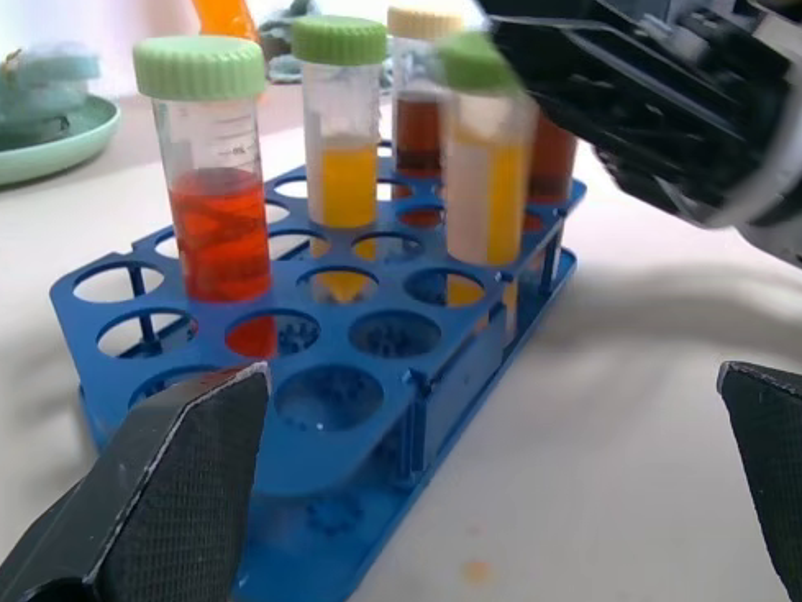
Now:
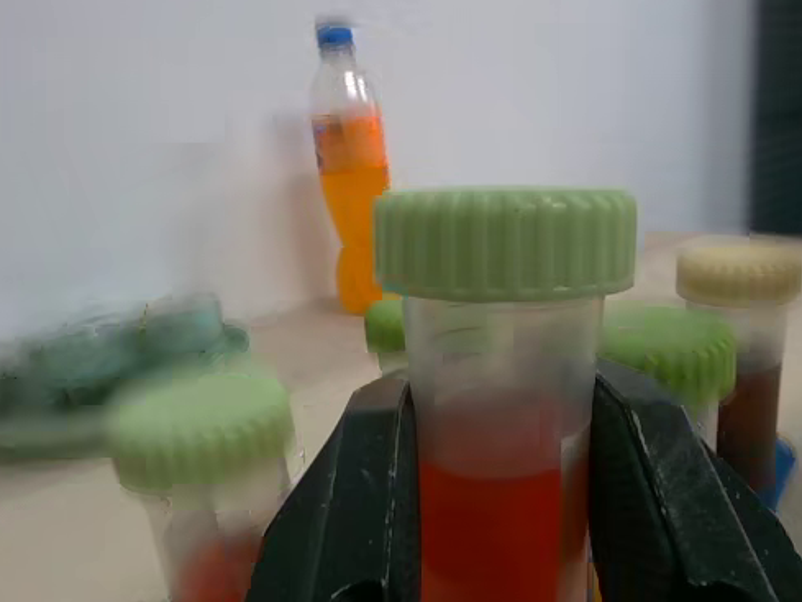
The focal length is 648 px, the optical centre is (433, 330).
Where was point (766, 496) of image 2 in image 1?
[564, 202]
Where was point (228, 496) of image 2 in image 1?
[228, 107]
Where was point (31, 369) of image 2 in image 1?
out of view
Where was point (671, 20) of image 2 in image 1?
out of view
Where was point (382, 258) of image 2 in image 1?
moved
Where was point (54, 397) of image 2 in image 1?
out of view
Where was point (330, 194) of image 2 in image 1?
out of view
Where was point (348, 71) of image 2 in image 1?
out of view
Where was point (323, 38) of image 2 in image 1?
out of view
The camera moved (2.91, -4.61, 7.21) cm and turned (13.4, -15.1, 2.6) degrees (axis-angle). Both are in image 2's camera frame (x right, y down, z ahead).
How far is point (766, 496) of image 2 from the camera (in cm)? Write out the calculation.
Same point in image 1: (564, 202)
Lens distortion: small
Corrected for the turn = (564, 202) rotated by (-13.4, 15.1, -2.6) degrees = (749, 341)
Disparity in y = 341 - 496 = -155 px
Pixels from centre = 341 - 330 = 11 px
Depth = (focal length * move down - pixels from centre * move ahead) / disparity = (648 * (-4.61) - 11 * 7.21) / (-155) = (-2987.28 - 79.31) / (-155) = -3066.59 / (-155) = 19.8 cm
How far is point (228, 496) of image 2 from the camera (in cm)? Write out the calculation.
Same point in image 1: (228, 107)
Lens distortion: small
Corrected for the turn = (228, 107) rotated by (-13.4, 15.1, -2.6) degrees = (405, 278)
Disparity in y = 278 - 496 = -218 px
Pixels from centre = 278 - 330 = -52 px
Depth = (focal length * move down - pixels from centre * move ahead) / disparity = (648 * (-4.61) - (-52) * 7.21) / (-218) = (-2987.28 - (-374.92)) / (-218) = -2612.36 / (-218) = 12.0 cm
